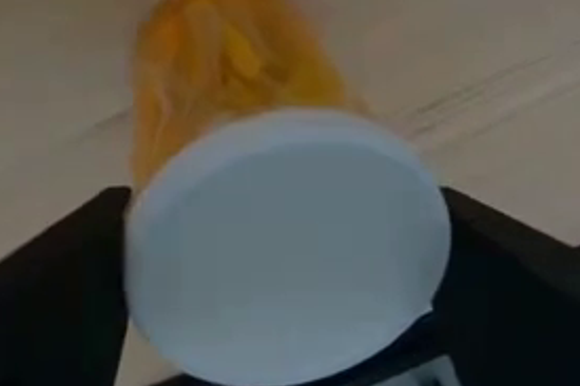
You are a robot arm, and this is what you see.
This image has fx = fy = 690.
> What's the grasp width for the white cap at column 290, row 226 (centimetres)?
4.5 cm
